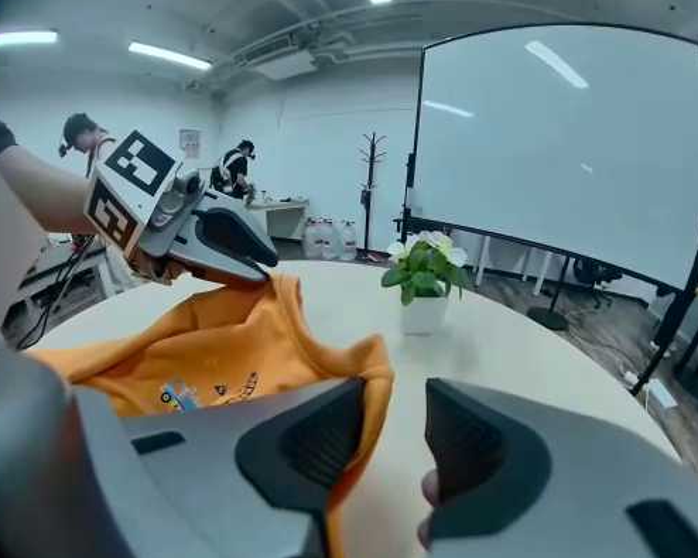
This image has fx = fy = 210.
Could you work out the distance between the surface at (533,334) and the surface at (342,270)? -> about 1.5 feet
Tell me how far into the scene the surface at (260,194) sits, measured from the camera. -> about 11.9 feet
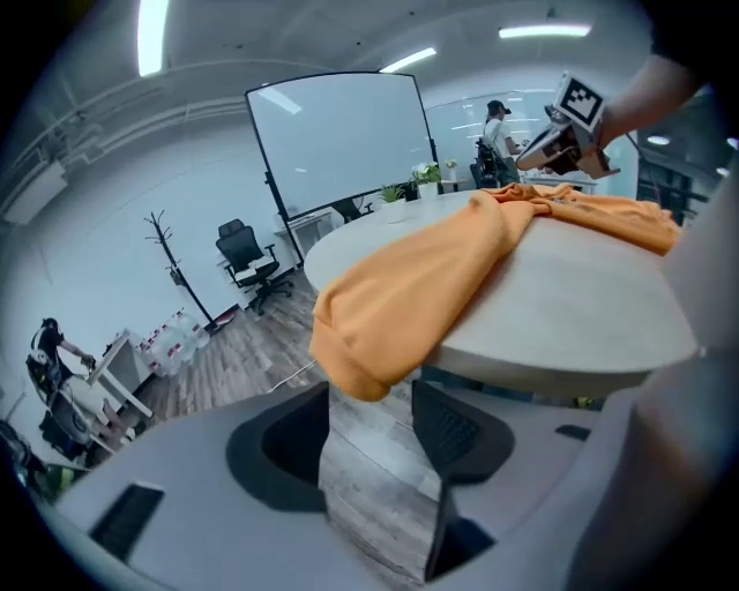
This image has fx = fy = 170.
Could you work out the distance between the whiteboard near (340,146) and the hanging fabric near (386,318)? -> about 4.1 feet
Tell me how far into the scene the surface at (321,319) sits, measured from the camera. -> about 0.5 feet
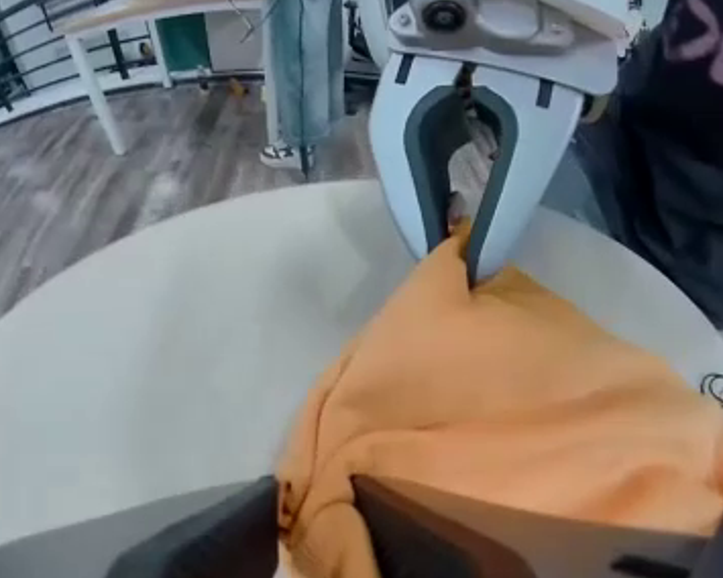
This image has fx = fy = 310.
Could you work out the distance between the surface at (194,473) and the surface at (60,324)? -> about 0.4 feet
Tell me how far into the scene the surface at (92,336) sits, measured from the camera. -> about 0.5 feet
